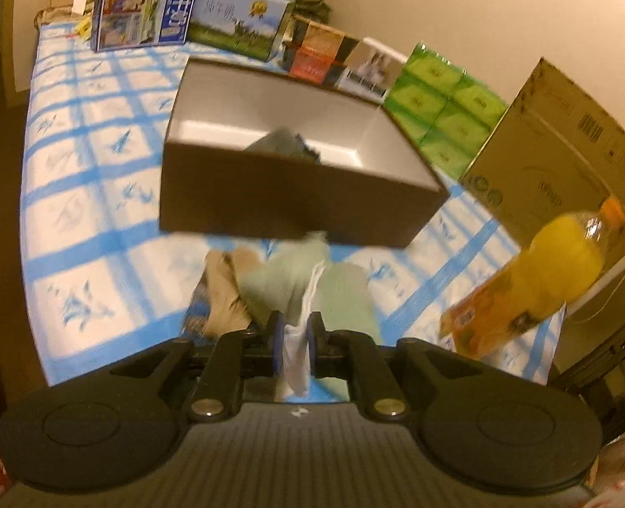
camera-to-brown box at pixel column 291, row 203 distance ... 0.318m
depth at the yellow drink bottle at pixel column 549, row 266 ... 0.245m
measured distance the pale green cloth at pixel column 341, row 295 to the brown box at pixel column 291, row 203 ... 0.108m
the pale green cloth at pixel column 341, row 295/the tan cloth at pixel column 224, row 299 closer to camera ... The tan cloth
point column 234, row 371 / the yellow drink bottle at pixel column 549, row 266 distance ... 0.311m
